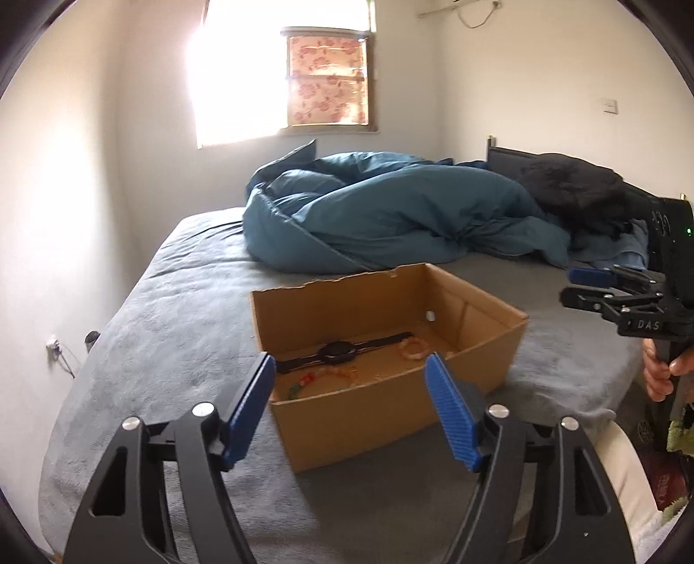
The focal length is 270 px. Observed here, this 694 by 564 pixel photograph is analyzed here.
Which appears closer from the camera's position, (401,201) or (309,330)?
(309,330)

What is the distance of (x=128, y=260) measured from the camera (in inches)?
58.26

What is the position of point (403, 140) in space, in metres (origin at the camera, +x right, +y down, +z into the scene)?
(0.477, -1.300, 1.976)

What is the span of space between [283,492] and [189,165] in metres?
2.059

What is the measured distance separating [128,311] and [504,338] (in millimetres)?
759

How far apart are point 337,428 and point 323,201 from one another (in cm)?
60.0

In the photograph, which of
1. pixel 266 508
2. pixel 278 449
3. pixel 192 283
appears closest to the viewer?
pixel 266 508

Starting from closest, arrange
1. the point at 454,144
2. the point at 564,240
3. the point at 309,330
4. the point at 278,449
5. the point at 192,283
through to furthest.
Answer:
1. the point at 278,449
2. the point at 309,330
3. the point at 192,283
4. the point at 564,240
5. the point at 454,144

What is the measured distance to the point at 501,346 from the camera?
10.32 inches

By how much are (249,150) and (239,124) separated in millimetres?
239

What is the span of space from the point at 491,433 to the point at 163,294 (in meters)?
0.716

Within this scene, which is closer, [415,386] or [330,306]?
[415,386]

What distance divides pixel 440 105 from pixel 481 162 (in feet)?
4.368

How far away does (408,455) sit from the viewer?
0.793 ft

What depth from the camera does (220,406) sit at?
0.253ft

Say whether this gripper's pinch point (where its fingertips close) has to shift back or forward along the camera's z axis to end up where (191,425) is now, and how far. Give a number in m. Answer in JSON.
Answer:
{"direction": "back", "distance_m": 0.067}

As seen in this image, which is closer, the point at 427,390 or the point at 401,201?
the point at 427,390

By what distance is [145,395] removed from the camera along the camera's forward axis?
0.284 metres

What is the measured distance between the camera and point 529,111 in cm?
110.0

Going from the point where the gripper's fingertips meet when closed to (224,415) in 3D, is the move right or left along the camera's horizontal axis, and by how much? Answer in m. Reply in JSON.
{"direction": "left", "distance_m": 0.039}

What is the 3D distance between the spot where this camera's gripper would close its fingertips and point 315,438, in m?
0.121

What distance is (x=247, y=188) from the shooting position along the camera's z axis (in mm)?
921

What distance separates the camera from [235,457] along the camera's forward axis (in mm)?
64

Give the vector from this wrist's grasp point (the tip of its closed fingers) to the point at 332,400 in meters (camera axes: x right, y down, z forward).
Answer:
(-0.012, 0.047, 0.062)

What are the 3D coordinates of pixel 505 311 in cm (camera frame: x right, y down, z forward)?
(20.4, 2.3, 30.3)

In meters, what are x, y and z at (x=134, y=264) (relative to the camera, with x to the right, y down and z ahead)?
(-1.647, -0.226, 1.574)

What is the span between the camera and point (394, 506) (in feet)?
0.620
